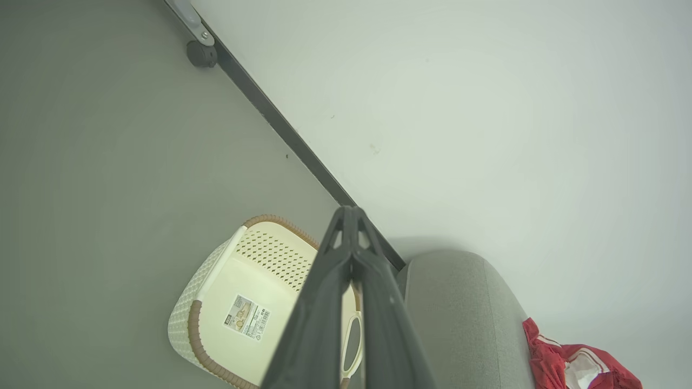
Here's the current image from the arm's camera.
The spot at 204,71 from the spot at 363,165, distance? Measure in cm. About 45 centimeters
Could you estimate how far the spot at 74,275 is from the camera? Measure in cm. About 34 centimeters
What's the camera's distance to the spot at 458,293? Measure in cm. About 68 centimeters
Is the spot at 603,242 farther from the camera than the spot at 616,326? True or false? False
